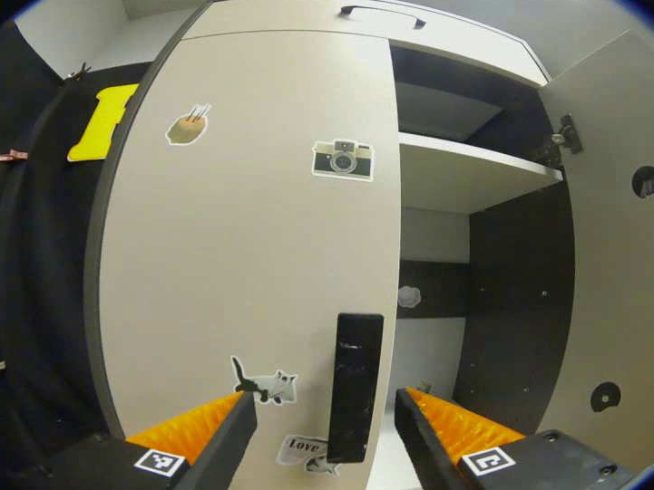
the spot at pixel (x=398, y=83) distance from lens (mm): 351
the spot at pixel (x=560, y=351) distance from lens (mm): 246
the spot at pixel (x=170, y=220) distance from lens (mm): 208
